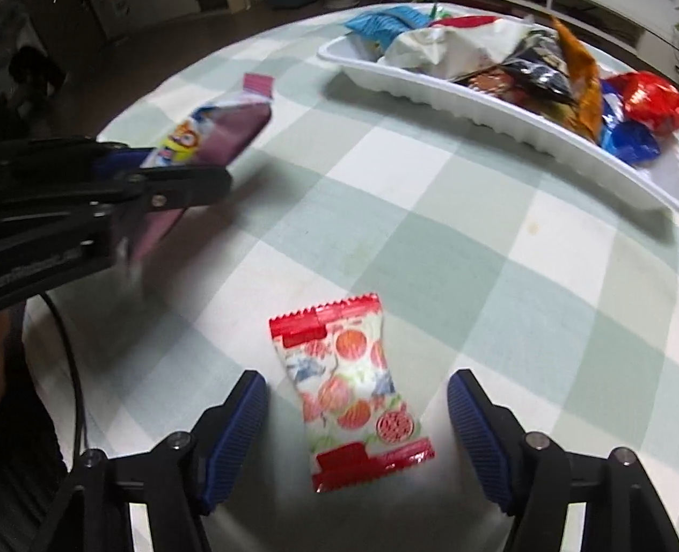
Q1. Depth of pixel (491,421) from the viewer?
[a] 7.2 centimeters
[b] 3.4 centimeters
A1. a

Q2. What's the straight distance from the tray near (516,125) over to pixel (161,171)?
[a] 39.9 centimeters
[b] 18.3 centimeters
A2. b

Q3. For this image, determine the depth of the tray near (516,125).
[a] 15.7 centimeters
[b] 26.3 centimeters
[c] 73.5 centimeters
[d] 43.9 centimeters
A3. a

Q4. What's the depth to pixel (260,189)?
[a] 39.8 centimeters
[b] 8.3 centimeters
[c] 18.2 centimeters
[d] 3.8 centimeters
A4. c

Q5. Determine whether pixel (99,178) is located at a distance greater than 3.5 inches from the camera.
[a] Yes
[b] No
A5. a

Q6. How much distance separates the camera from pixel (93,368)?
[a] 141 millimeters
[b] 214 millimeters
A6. a

